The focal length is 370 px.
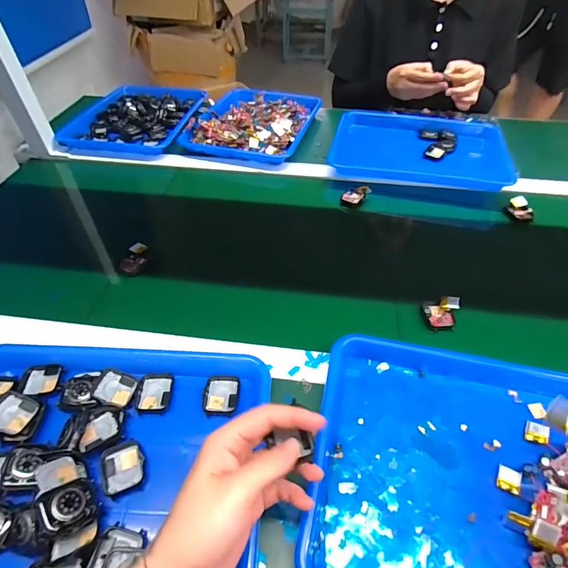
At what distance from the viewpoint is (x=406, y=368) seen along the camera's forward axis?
42.8 cm

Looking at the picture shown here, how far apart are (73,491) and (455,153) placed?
2.607ft

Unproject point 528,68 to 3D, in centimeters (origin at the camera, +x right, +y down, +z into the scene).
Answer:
(111.3, -98.1, 168.8)

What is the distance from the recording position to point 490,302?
1.660 metres

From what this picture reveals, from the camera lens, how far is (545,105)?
5.979 ft

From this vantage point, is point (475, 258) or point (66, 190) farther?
point (475, 258)

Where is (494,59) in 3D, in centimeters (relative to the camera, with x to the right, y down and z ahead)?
(50.2, -53.7, 88.6)

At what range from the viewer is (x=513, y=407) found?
399mm

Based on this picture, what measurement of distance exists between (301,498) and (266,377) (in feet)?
0.452

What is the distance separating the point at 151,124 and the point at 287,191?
342mm

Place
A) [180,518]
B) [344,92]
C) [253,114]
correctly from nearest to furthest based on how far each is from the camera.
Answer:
1. [180,518]
2. [253,114]
3. [344,92]

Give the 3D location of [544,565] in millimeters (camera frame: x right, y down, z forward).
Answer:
(211, 228, 301)

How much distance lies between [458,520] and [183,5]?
2.105 m

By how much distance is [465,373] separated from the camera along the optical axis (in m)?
0.425

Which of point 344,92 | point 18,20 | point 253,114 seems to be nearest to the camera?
point 253,114

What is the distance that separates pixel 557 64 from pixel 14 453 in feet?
7.356

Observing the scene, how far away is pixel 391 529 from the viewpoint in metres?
0.325

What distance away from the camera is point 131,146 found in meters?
0.767

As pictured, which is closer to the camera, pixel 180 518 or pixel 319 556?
pixel 180 518

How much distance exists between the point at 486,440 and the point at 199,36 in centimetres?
196.2

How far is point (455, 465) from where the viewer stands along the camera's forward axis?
14.19 inches

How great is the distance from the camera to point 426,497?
0.343m
